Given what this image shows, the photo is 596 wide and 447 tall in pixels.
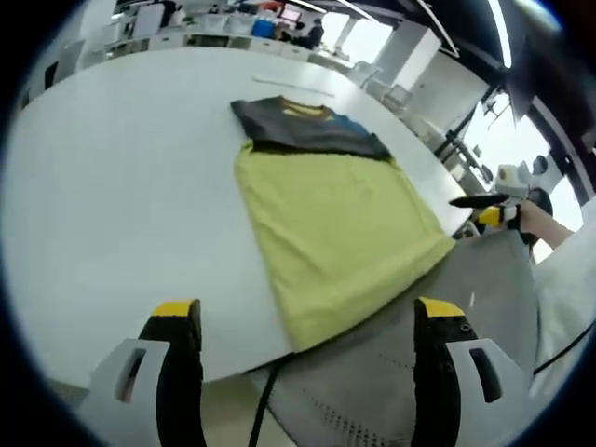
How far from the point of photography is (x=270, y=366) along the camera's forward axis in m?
0.120

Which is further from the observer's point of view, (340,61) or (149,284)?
(340,61)

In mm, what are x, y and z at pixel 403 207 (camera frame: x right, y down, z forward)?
(172, -20, 319)

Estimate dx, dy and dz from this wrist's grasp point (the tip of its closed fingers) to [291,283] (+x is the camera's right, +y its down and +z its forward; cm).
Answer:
(-1.0, 0.6, 4.3)

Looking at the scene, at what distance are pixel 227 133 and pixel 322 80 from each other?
2.198ft

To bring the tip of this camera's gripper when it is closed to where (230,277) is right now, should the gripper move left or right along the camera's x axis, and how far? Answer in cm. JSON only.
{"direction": "left", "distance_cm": 6.0}

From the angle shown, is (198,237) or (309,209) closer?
(198,237)

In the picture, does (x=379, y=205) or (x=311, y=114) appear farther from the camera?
(x=311, y=114)

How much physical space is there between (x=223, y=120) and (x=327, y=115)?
25.5 cm

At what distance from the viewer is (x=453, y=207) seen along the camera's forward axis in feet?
1.514

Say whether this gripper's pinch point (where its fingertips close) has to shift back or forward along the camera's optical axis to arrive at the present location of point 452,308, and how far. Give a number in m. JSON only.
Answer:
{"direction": "back", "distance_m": 0.051}

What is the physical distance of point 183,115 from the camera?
0.798ft

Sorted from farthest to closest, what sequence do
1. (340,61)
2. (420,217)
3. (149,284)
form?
(340,61) → (420,217) → (149,284)

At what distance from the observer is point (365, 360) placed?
0.147 metres

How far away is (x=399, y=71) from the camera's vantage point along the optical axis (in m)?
2.944

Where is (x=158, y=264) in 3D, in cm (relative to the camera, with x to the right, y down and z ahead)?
(-12.2, 3.8, 12.7)

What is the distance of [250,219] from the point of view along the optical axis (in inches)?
7.45

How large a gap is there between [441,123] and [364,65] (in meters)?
2.977

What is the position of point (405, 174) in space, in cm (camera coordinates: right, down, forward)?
(22.2, -9.9, 39.6)

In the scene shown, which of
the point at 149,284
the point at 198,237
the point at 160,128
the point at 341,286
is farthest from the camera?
the point at 160,128

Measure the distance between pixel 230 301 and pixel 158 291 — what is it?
6.1 cm

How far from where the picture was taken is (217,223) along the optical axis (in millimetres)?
172

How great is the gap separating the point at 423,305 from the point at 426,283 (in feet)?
0.682

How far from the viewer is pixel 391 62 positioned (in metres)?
3.028

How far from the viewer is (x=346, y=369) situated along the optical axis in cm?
13.7

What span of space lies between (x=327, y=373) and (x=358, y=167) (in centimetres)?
30.4

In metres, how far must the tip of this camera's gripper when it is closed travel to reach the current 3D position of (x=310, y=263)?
0.063
